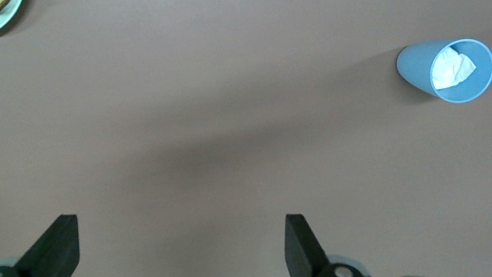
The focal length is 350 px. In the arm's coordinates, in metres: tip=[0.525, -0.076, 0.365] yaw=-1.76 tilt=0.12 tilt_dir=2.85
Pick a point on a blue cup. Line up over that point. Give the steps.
Blue cup: pixel (416, 60)
Where the gripper would land: (200, 78)
Offset right in the picture ≈ 0.289 m
Offset up in the picture ≈ 0.029 m
Picture right, in the arm's axes = (cos(yaw), sin(yaw)) = (cos(-1.76), sin(-1.76)) = (-0.188, -0.982)
Picture up, in the arm's axes = (-sin(yaw), cos(yaw)) = (0.982, -0.188)
Move = offset right × picture right + offset up × picture up = 0.289 × (-0.188, -0.982) + 0.029 × (0.982, -0.188) = (-0.026, -0.289) m
Target = tip + move = (0.525, -0.076) + (-0.026, -0.289) = (0.499, -0.365) m
Distance to move = √((-0.026)² + (-0.289)²) = 0.290 m
Lined up before moving (within 0.02 m)? 0.290 ≥ 0.02, so no
